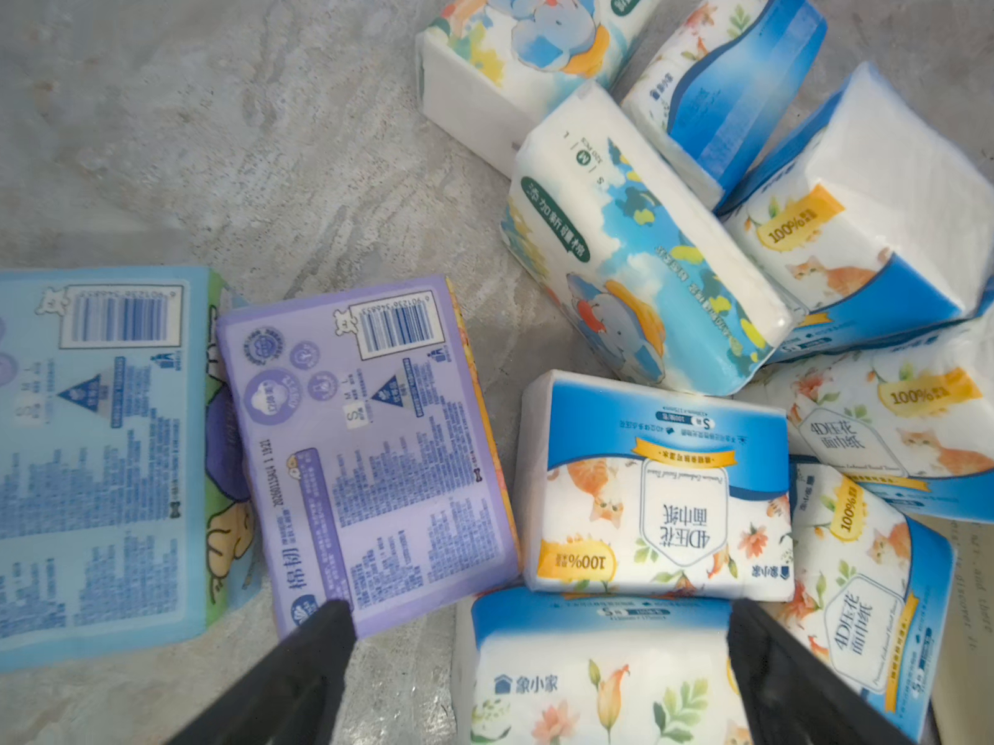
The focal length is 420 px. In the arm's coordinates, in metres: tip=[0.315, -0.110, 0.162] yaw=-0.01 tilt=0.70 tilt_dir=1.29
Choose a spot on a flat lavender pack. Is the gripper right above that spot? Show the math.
Flat lavender pack: pixel (355, 452)
Going straight down, the gripper lands at: (496, 546)
Offset right in the picture ≈ -0.059 m
Offset up in the picture ≈ 0.037 m
Picture right, in the arm's axes = (cos(yaw), sin(yaw)) = (cos(-0.01), sin(-0.01)) = (1.000, -0.010)
Picture up, in the arm's axes = (-sin(yaw), cos(yaw)) = (0.010, 1.000)
Move = offset right × picture right + offset up × picture up = -0.059 × (1.000, -0.010) + 0.037 × (0.010, 1.000) = (-0.059, 0.038) m
Goal = tip + move = (0.315, -0.110) + (-0.059, 0.038) = (0.256, -0.072) m
Length of the move = √((-0.059)² + 0.038²) = 0.070 m
Lined up (within 0.02 m)? 0.070 ≥ 0.02, so no
